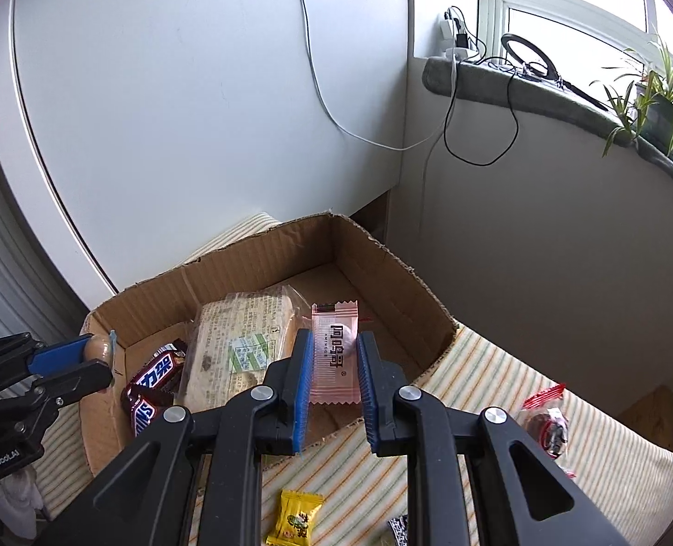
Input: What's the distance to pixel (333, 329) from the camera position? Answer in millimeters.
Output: Estimated at 132 mm.
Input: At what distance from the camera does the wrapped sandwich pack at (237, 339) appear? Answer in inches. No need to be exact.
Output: It's roughly 8 in from the lens.
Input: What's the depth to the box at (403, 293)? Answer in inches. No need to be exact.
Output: It's 8 in away.
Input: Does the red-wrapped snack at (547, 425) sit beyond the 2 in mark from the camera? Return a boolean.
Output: True
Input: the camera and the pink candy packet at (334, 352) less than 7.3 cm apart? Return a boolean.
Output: False
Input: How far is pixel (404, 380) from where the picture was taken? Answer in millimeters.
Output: Roughly 89 mm.
